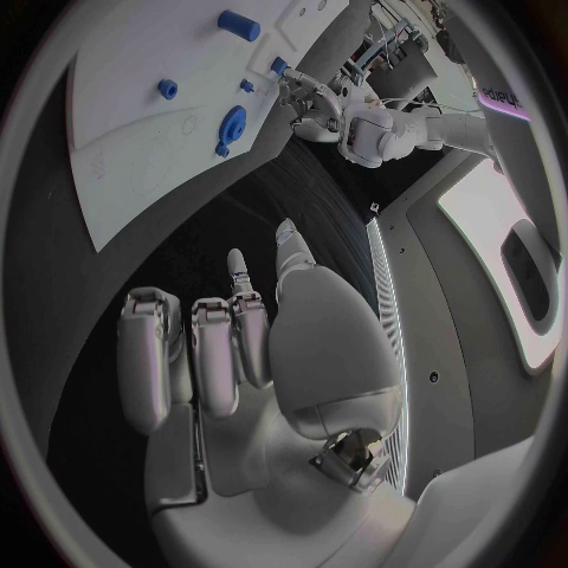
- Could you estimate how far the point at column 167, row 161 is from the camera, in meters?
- 0.148 meters
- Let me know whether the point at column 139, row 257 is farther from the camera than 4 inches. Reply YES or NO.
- YES
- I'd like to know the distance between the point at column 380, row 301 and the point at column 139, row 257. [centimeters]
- 205.8 centimeters
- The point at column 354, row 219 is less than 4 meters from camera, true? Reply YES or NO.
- YES
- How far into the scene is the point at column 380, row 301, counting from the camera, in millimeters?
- 1669 millimeters
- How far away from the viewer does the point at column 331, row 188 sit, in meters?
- 2.159 meters
